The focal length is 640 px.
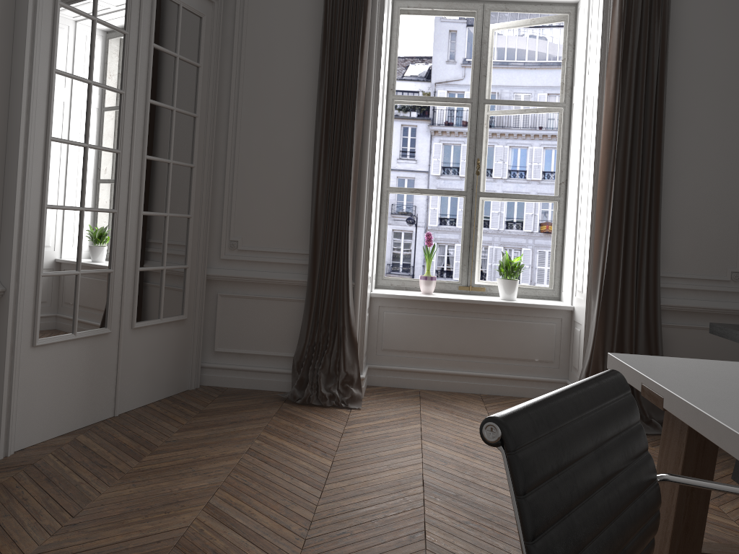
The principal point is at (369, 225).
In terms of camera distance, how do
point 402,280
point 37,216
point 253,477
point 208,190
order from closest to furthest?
1. point 253,477
2. point 37,216
3. point 208,190
4. point 402,280

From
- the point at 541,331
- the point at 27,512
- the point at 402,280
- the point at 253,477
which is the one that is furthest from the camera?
the point at 402,280

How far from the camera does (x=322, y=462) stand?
313cm

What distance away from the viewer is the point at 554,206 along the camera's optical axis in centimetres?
514

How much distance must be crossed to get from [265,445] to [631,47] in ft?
11.0

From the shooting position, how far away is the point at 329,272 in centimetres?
433

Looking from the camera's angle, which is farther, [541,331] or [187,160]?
[541,331]

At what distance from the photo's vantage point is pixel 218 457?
10.2 ft

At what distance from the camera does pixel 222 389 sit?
14.3 feet

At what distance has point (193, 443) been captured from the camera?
3286mm

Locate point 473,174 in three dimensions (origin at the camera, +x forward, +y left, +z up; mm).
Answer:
(5021, -815, 396)

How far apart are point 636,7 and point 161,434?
390 centimetres

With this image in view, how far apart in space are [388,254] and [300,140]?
365 cm

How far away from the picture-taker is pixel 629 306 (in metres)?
4.11

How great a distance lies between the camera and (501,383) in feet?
15.3

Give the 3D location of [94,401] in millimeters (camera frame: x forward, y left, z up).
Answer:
(3490, 1506, -965)

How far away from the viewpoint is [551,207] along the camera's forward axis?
773 cm

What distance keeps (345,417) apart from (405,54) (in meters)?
5.24

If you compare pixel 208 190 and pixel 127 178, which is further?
pixel 208 190

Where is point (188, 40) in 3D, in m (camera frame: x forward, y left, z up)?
(4.11, 1.16, 1.19)

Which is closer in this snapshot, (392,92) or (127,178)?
(127,178)

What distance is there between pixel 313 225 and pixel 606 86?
2151 millimetres

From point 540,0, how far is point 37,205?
3871mm
